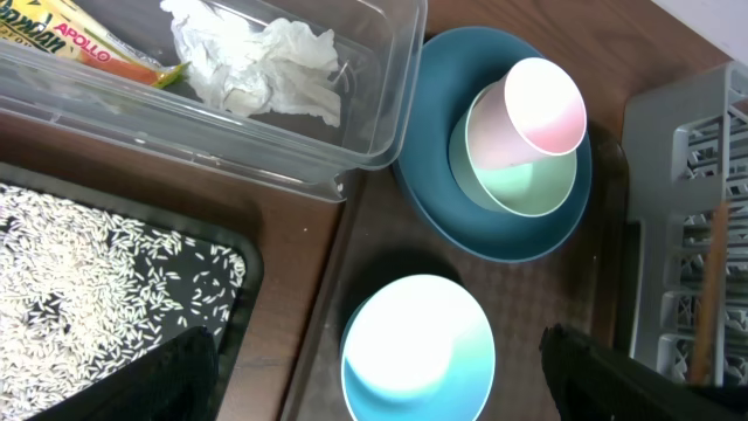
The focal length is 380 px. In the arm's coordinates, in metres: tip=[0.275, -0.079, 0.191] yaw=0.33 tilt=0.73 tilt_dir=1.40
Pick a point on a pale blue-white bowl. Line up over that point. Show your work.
Pale blue-white bowl: at (416, 351)
Spot straight below the gripper: (267, 298)
Error right in the image ≈ 0.119 m
Error up in the image ≈ -0.043 m
Image right, in the arm's axes = (cos(yaw), sin(yaw)) = (cos(0.33), sin(0.33)) = (0.946, 0.324)
Image up, in the arm's axes = (-sin(yaw), cos(yaw)) = (-0.324, 0.946)
Move = error right × image right + error up × image up = 0.119 × (0.946, 0.324) + (-0.043) × (-0.324, 0.946) = (0.127, -0.002) m
New position = tip + move = (0.275, -0.079) + (0.127, -0.002) = (0.402, -0.081) m
Length of the move = √(0.127² + (-0.002)²) = 0.127 m
Already lined up (within 0.02 m)? 0.127 ≥ 0.02, so no
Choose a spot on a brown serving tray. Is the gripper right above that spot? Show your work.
Brown serving tray: at (541, 292)
Spot straight below the gripper: (267, 298)
Error right in the image ≈ 0.259 m
Error up in the image ≈ 0.001 m
Image right, in the arm's axes = (cos(yaw), sin(yaw)) = (cos(0.33), sin(0.33)) = (0.946, 0.324)
Image up, in the arm's axes = (-sin(yaw), cos(yaw)) = (-0.324, 0.946)
Move = error right × image right + error up × image up = 0.259 × (0.946, 0.324) + 0.001 × (-0.324, 0.946) = (0.245, 0.085) m
New position = tip + move = (0.275, -0.079) + (0.245, 0.085) = (0.520, 0.006) m
Length of the move = √(0.245² + 0.085²) = 0.259 m
Lined up (within 0.02 m)? 0.259 ≥ 0.02, so no
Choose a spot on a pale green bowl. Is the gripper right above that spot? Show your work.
Pale green bowl: at (526, 191)
Spot straight below the gripper: (267, 298)
Error right in the image ≈ 0.221 m
Error up in the image ≈ 0.095 m
Image right, in the arm's axes = (cos(yaw), sin(yaw)) = (cos(0.33), sin(0.33)) = (0.946, 0.324)
Image up, in the arm's axes = (-sin(yaw), cos(yaw)) = (-0.324, 0.946)
Move = error right × image right + error up × image up = 0.221 × (0.946, 0.324) + 0.095 × (-0.324, 0.946) = (0.178, 0.161) m
New position = tip + move = (0.275, -0.079) + (0.178, 0.161) = (0.453, 0.082) m
Length of the move = √(0.178² + 0.161²) = 0.240 m
Lined up (within 0.02 m)? 0.240 ≥ 0.02, so no
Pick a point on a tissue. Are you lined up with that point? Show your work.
Tissue: at (258, 71)
Spot straight below the gripper: (267, 298)
Error right in the image ≈ -0.018 m
Error up in the image ≈ 0.157 m
Image right, in the arm's axes = (cos(yaw), sin(yaw)) = (cos(0.33), sin(0.33)) = (0.946, 0.324)
Image up, in the arm's axes = (-sin(yaw), cos(yaw)) = (-0.324, 0.946)
Move = error right × image right + error up × image up = -0.018 × (0.946, 0.324) + 0.157 × (-0.324, 0.946) = (-0.068, 0.143) m
New position = tip + move = (0.275, -0.079) + (-0.068, 0.143) = (0.207, 0.064) m
Length of the move = √((-0.068)² + 0.143²) = 0.158 m
Lined up (within 0.02 m)? 0.158 ≥ 0.02, so no
